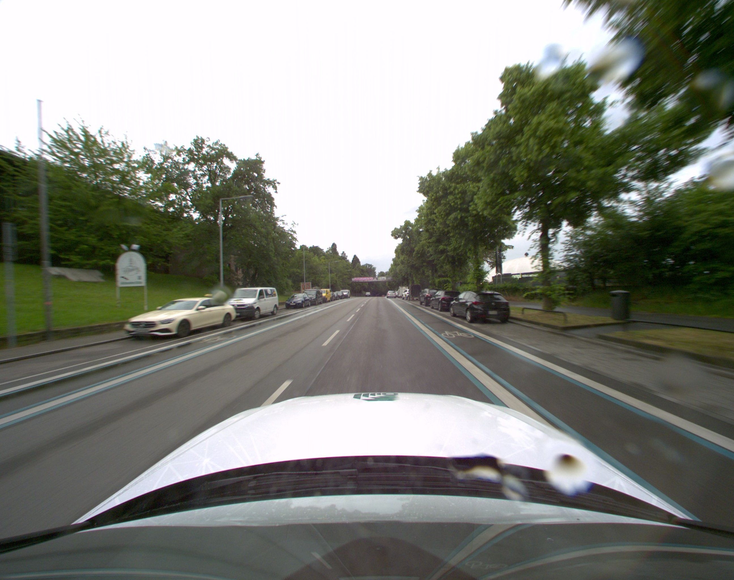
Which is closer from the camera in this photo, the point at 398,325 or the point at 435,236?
the point at 398,325

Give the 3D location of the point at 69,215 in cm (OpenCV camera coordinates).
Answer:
(-2182, -514, 1979)

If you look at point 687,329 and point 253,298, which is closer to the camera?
point 687,329

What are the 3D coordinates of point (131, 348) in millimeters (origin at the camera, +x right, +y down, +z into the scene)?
(-7437, 1834, 8485)

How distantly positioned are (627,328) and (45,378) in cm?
1453

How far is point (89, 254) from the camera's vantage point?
21.8 metres

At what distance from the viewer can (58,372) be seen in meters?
5.95

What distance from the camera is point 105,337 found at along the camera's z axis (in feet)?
33.1

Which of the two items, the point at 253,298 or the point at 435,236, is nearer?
the point at 253,298

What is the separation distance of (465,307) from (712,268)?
9.77m

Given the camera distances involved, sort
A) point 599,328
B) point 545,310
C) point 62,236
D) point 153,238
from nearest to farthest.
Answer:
point 599,328 < point 545,310 < point 62,236 < point 153,238

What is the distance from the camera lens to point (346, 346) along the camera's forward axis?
729 centimetres

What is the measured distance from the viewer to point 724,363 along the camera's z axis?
4976 mm

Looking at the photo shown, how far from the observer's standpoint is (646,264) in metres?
15.1

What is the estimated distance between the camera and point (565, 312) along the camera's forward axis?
12127 millimetres

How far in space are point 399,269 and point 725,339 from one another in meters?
61.2

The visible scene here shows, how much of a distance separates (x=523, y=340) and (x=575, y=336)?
1.93m

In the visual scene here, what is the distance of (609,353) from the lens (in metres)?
6.27

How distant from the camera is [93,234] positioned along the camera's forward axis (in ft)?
72.6

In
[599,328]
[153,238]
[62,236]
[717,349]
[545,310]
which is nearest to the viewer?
[717,349]

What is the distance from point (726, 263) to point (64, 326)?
25.3 metres

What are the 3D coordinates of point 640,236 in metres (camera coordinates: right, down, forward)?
(12.54, -2.38, 12.81)

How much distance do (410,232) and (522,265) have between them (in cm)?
1442
